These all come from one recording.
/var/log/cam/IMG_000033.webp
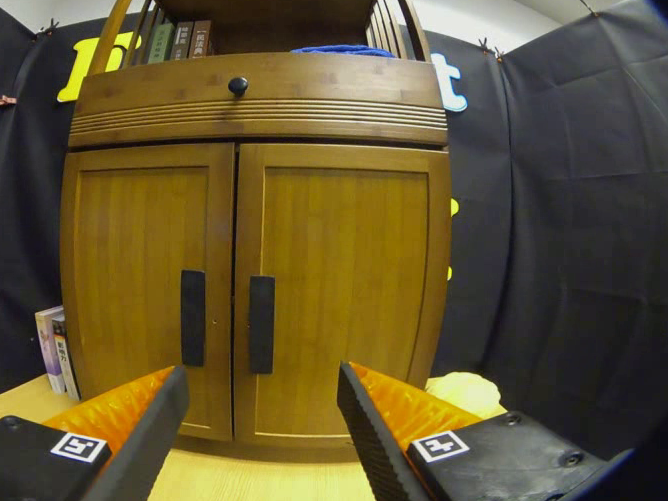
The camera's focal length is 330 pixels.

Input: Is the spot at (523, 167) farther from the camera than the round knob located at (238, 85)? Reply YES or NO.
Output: YES
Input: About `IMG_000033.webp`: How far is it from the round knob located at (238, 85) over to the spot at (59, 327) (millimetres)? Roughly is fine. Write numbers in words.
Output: six hundred twenty-five millimetres
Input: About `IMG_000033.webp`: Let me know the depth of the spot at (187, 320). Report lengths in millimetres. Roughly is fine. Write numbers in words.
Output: three hundred fifty-two millimetres
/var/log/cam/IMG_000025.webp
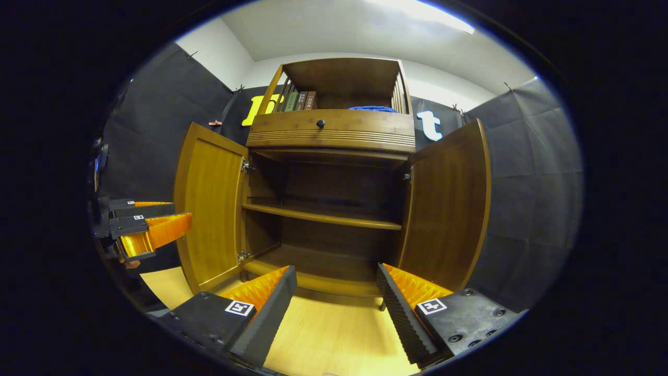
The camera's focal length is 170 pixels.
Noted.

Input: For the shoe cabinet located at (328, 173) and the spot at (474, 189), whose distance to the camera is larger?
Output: the shoe cabinet located at (328, 173)
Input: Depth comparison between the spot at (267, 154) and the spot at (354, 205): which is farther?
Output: the spot at (354, 205)
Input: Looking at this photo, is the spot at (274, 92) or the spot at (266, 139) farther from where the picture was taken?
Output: the spot at (274, 92)
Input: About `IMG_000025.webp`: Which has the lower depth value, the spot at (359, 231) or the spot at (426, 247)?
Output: the spot at (426, 247)
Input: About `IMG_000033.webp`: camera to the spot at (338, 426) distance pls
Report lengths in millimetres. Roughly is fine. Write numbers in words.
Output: four hundred twenty-nine millimetres
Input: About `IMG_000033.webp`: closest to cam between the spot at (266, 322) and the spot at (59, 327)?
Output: the spot at (266, 322)
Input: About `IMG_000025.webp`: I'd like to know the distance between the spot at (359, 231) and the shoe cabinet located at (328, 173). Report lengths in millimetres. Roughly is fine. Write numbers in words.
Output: three hundred seventy-six millimetres
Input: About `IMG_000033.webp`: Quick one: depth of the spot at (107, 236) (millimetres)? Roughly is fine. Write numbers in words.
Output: three hundred fifty-seven millimetres
